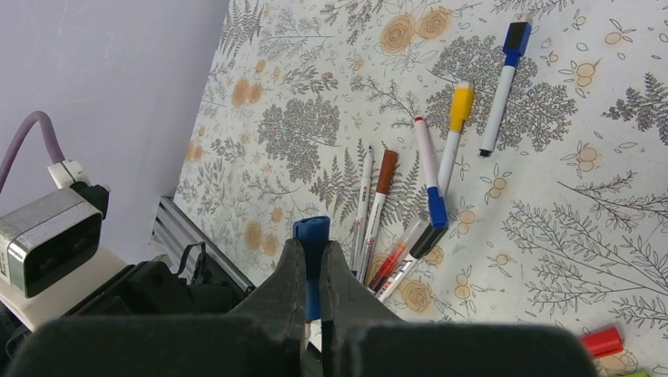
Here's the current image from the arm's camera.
Camera distance of the small blue cap at (311, 229)? (in millimetres) Reply in plain English. -> It's roughly 139 millimeters from the lens.
Depth of pixel (420, 197) from the viewer? (in millimetres) Reply in plain English. -> Depth: 358 millimeters.
How do pixel (223, 114) and pixel (433, 82) compare, which is closer to the camera? Reply in plain English. -> Pixel (433, 82).
Please estimate how far pixel (223, 114) lies from the small blue cap at (311, 229). (in millimetres) Reply in plain English. -> Approximately 521 millimeters.
